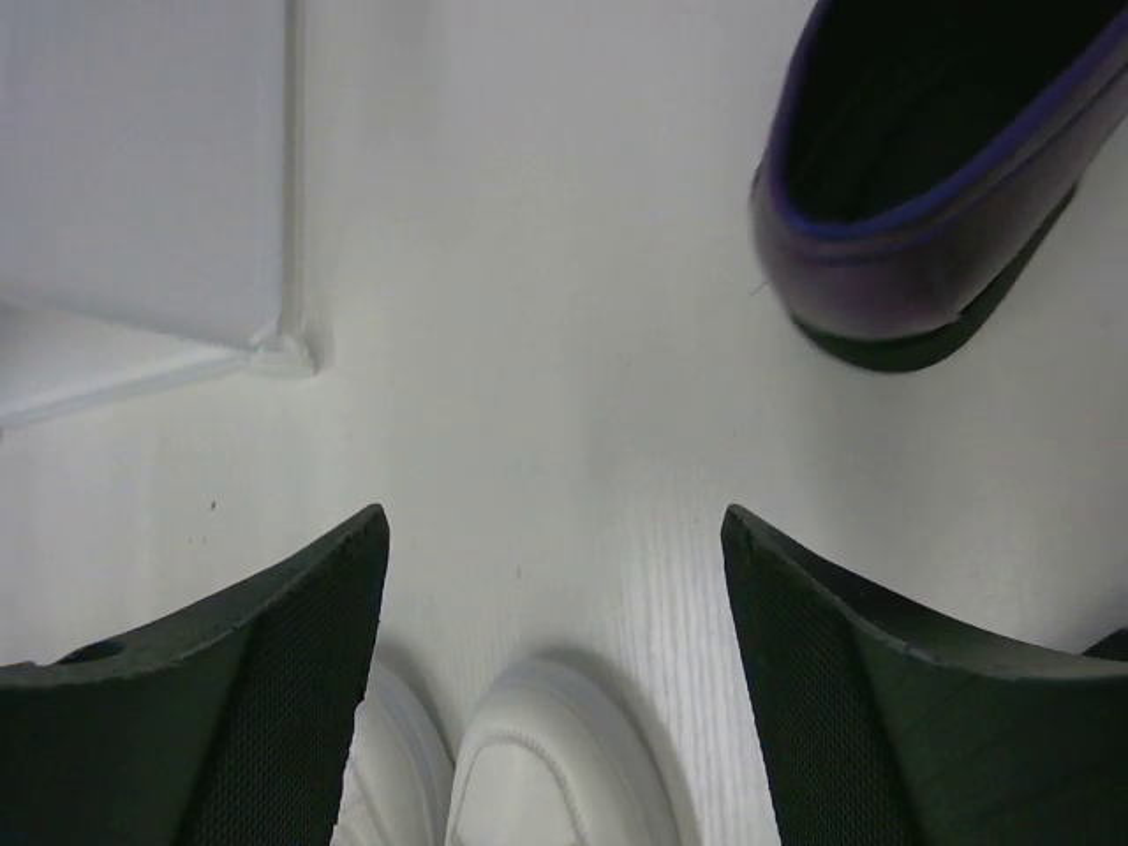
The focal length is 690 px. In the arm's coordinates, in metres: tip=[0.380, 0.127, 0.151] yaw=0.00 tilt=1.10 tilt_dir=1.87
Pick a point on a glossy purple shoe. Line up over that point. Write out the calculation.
Glossy purple shoe: at (942, 124)
Spot straight below the gripper: (734, 524)
Error right in the image ≈ 0.083 m
Error up in the image ≈ 0.129 m
Image right, in the arm's axes = (cos(yaw), sin(yaw)) = (cos(0.00), sin(0.00)) = (1.000, 0.000)
Image up, in the arm's axes = (-sin(yaw), cos(yaw)) = (0.000, 1.000)
Move = error right * image right + error up * image up = 0.083 * (1.000, 0.000) + 0.129 * (0.000, 1.000) = (0.083, 0.129) m
New position = tip + move = (0.380, 0.127) + (0.083, 0.129) = (0.463, 0.256) m
Distance to move = sqrt(0.083^2 + 0.129^2) = 0.153 m
Already lined up (within 0.02 m)? 0.153 >= 0.02, so no
